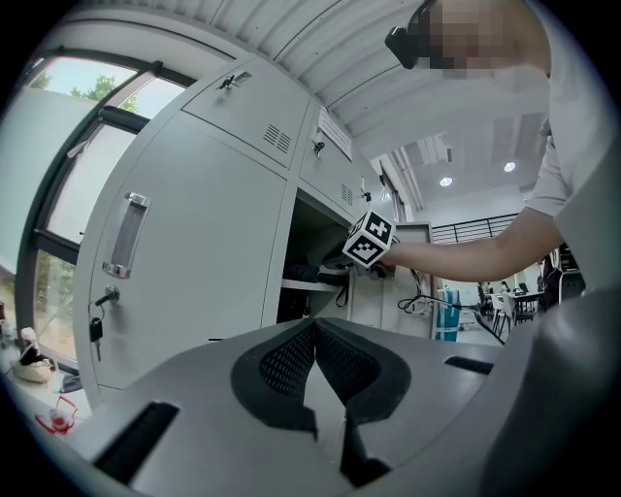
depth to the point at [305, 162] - 35.5 centimeters.
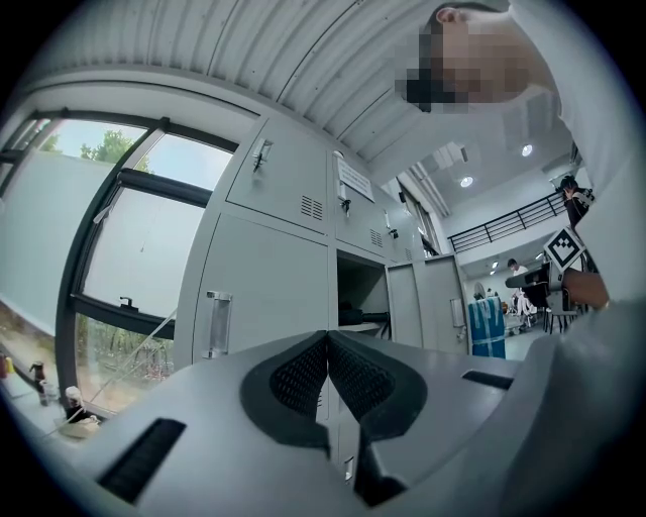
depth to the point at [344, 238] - 45.2 centimeters.
